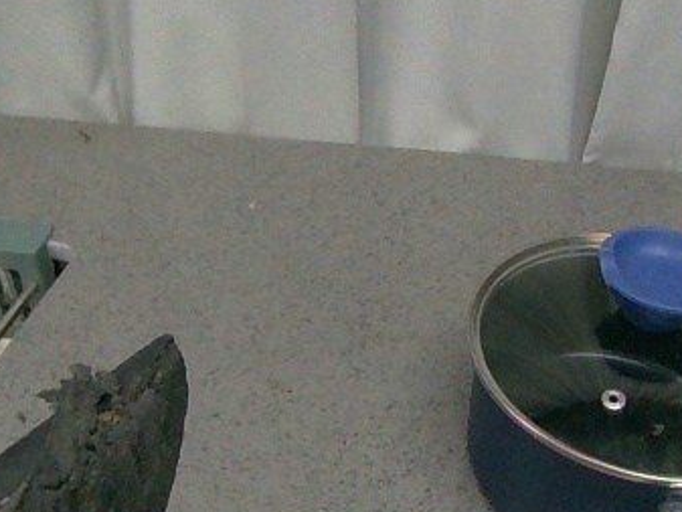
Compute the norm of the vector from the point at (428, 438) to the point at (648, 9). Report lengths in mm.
367
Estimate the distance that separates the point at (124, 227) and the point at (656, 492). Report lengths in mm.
433
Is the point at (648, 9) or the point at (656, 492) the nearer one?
point at (656, 492)
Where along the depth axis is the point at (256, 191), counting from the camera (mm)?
658
